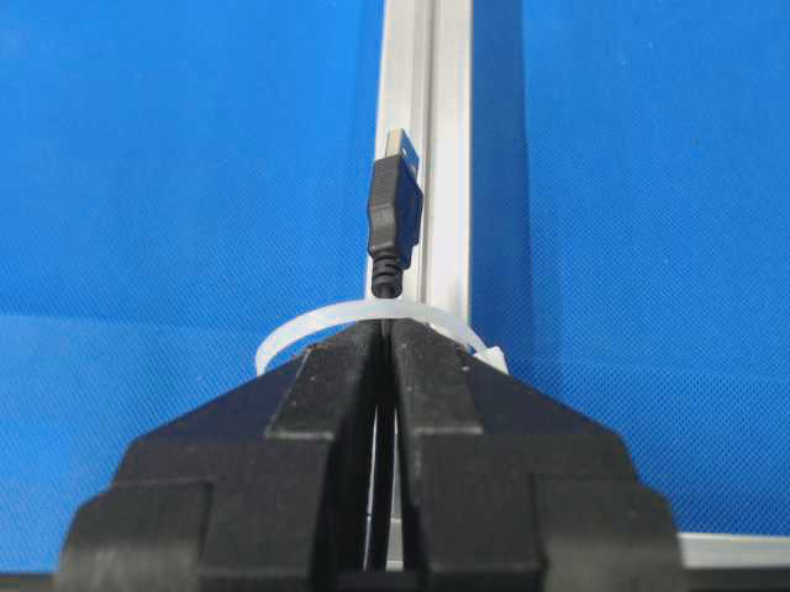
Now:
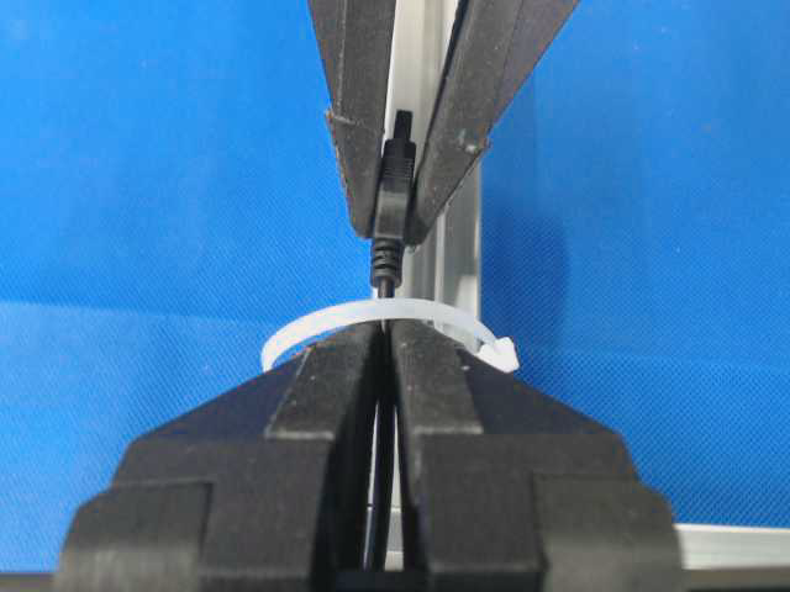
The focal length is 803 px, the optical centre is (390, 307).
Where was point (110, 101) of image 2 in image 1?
[103, 113]
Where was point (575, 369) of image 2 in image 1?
[565, 379]
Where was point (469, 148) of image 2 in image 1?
moved
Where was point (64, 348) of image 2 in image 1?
[57, 358]
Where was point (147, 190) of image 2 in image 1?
[140, 201]
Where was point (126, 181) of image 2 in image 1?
[119, 193]
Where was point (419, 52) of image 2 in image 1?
[410, 65]
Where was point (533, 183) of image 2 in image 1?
[523, 194]
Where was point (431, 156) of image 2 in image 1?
moved
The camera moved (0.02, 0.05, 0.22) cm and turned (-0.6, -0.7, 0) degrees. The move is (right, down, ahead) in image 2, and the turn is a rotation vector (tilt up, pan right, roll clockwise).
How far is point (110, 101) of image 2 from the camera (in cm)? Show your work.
Match in image 1: (103, 113)
Lens distortion: small
Without the rotation = (103, 113) rotated by (0.6, 0.7, 0) degrees = (113, 105)
Shift in y = 105 − 101 = 4 px, too small to triangulate
Estimated depth ≈ 28.1 cm
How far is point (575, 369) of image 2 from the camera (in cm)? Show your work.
Match in image 1: (565, 379)
Lens distortion: small
Without the rotation = (565, 379) rotated by (0.6, 0.7, 0) degrees = (575, 371)
Shift in y = 371 − 369 = 2 px, too small to triangulate
Estimated depth ≈ 23.7 cm
